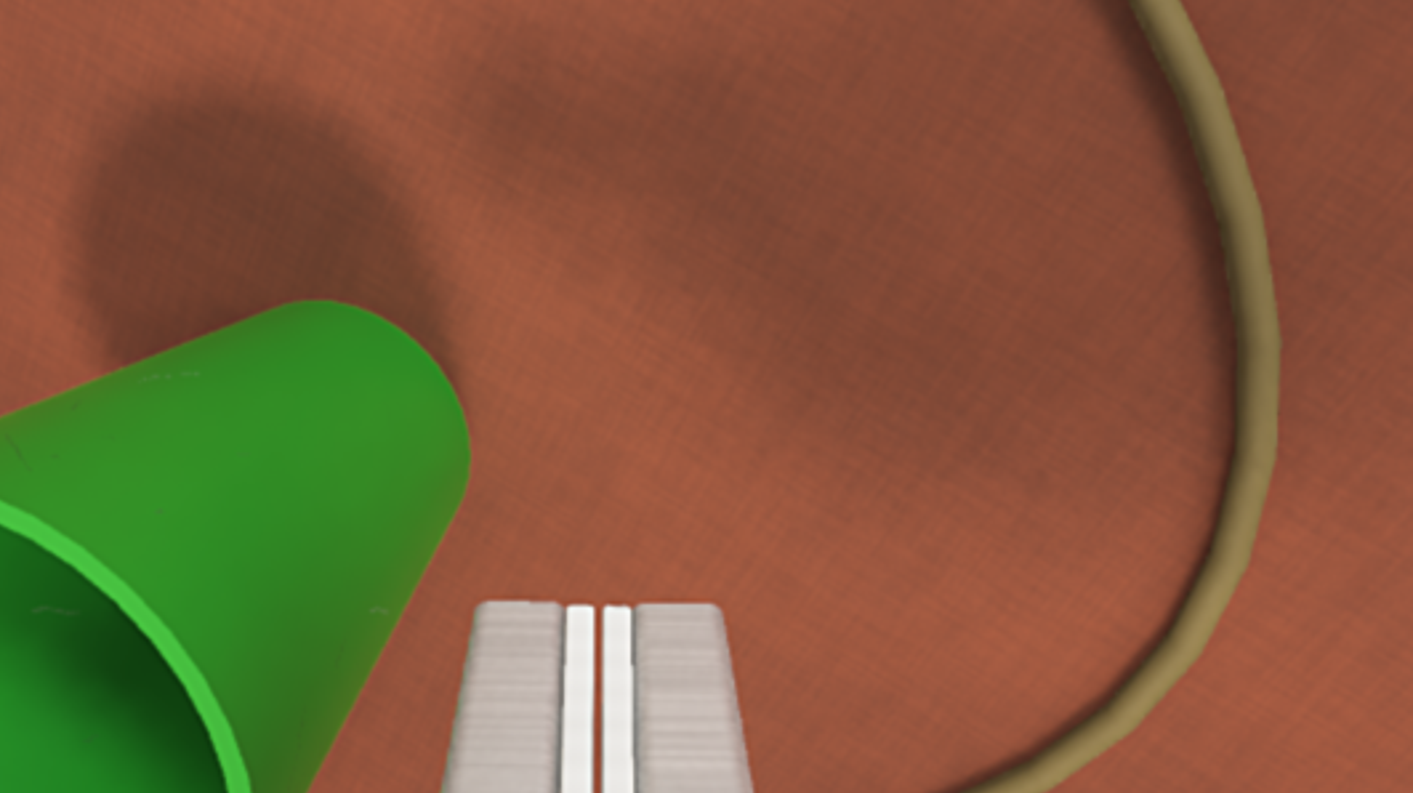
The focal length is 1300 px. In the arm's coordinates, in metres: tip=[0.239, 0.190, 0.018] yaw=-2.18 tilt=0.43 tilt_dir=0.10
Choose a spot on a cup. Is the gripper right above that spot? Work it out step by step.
Cup: at (46, 693)
Going straight down, the gripper lands at: (782, 309)
Offset right in the image: about -0.102 m
Offset up in the image: about -0.055 m
Image right, in the arm's axes = (cos(yaw), sin(yaw)) = (cos(-2.18), sin(-2.18)) = (-0.572, -0.820)
Image up, in the arm's axes = (-sin(yaw), cos(yaw)) = (0.820, -0.572)
Move = offset right * image right + offset up * image up = -0.102 * (-0.572, -0.820) + (-0.055) * (0.820, -0.572) = (0.013, 0.115) m
Goal = tip + move = (0.239, 0.190) + (0.013, 0.115) = (0.252, 0.305) m
Distance to move = sqrt(0.013^2 + 0.115^2) = 0.116 m
Lined up (within 0.02 m)? 0.116 >= 0.02, so no
